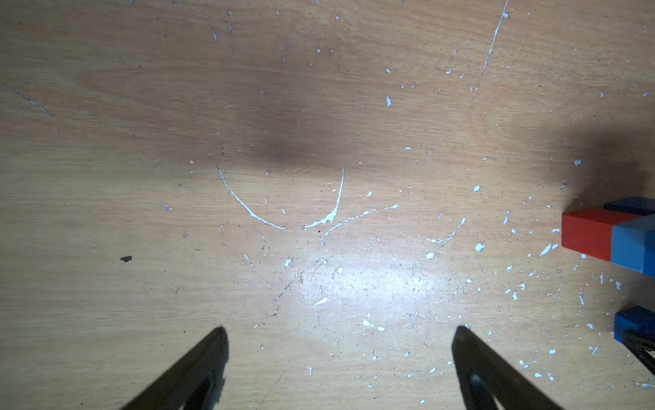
Which has more distance from the camera: point (469, 218) or point (223, 173)?
=> Point (469, 218) is further away.
In this picture, how far from the camera is point (89, 118) in centimeters? A rough figure will do.
=> The camera is 16 cm from point (89, 118).
the camera and point (200, 282) less than 30 cm apart?
=> Yes
Point (334, 194) from point (223, 173), distance in centimeters? A rough figure will do.
=> Just about 9 cm.
What is the distance between the camera and point (202, 167) in centimeters? A rough figure will do.
=> Approximately 18 cm.
I want to know how far point (334, 194) is from the camera. In centimeters, please. A rough figure will do.
=> Approximately 19 cm.
